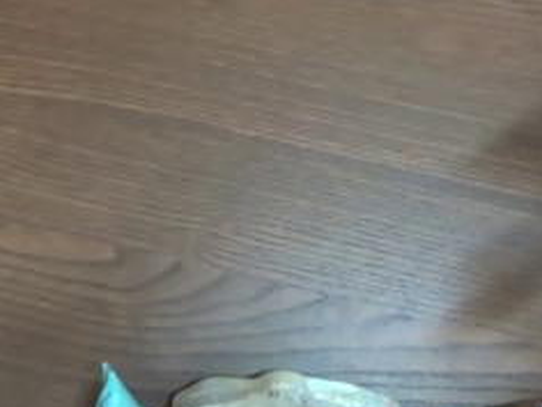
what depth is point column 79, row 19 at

19.3 in

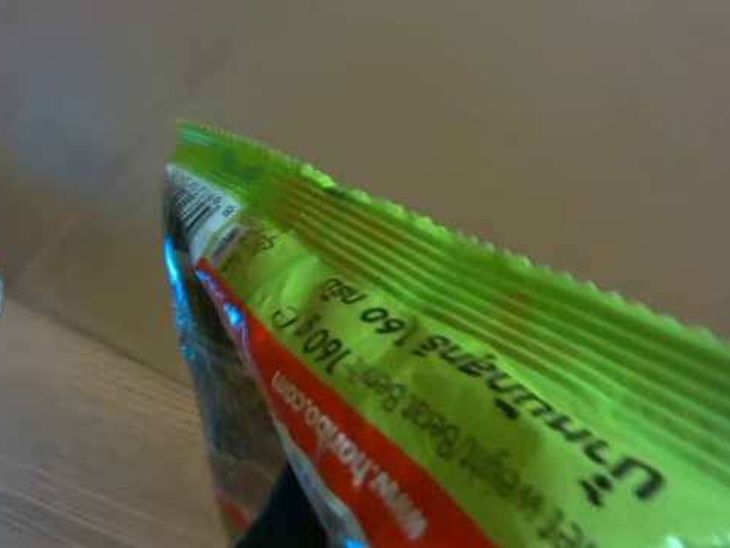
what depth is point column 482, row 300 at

3.0 in

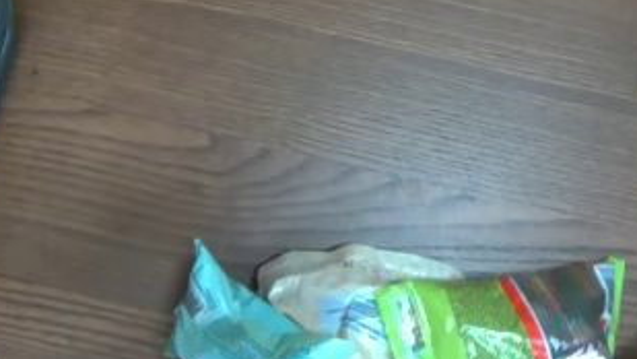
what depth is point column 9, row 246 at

17.7 in

